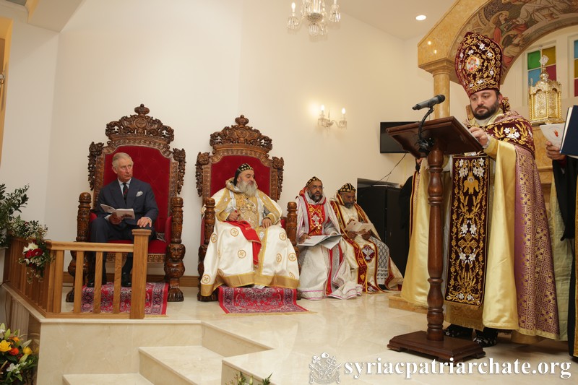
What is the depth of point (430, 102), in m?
2.94
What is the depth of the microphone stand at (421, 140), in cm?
300.0
